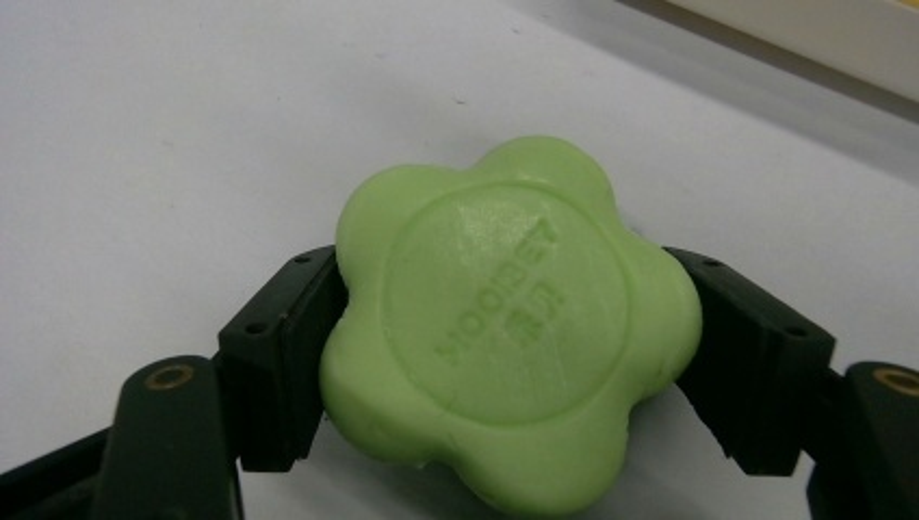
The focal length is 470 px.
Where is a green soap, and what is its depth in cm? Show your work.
Pixel: (521, 321)
Endpoints: (337, 243), (668, 383)
Span in the image = √((668 − 337)² + (383 − 243)²) = 359 px
Real span ≈ 5.4 cm
Distance = focal length × real span / span in the image = 470 × 5.4 / 359 = 7.1 cm
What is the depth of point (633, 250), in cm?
7.0
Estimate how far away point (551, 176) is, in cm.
7.1
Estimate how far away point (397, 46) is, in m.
0.128
